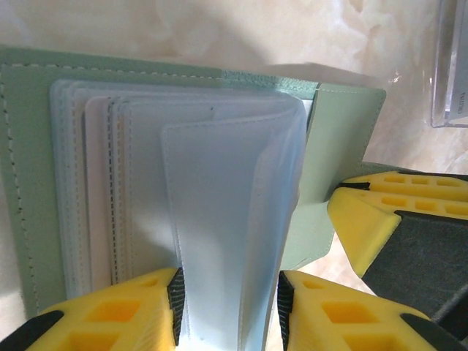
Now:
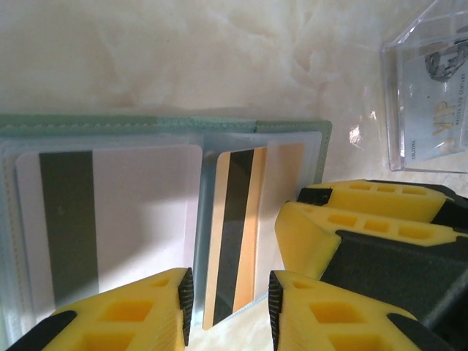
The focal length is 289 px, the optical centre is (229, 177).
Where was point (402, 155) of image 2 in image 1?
[447, 109]
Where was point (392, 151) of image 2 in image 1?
[436, 105]
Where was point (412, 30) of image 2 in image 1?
out of view
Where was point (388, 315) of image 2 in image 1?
on the gripper
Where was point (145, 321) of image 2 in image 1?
on the gripper
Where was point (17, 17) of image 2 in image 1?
out of view
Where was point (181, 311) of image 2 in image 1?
on the gripper
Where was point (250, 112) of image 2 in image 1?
[297, 62]
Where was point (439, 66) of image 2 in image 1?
out of view
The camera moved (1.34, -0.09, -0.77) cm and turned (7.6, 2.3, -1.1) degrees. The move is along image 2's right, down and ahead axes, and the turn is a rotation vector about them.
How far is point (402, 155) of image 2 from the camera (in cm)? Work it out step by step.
In image 1: (447, 109)
Lens distortion: small
Without the rotation = (447, 109) rotated by (-7.6, -2.3, 1.1) degrees = (426, 154)
Disparity in x = 426 - 402 = 24 px
Pixels from centre = 426 - 229 = 197 px
Depth = (focal length * move right - pixels from centre * move ahead) / disparity = (289 * 1.34 - 197 * (-0.77)) / 24 = (387.26 - (-151.69)) / 24 = 538.95 / 24 = 22.5 cm
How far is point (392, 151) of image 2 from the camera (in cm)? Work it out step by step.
In image 1: (436, 105)
Lens distortion: small
Without the rotation = (436, 105) rotated by (-7.6, -2.3, 1.1) degrees = (416, 150)
Disparity in x = 416 - 392 = 24 px
Pixels from centre = 416 - 229 = 187 px
Depth = (focal length * move right - pixels from centre * move ahead) / disparity = (289 * 1.34 - 187 * (-0.77)) / 24 = (387.26 - (-143.99)) / 24 = 531.25 / 24 = 22.1 cm
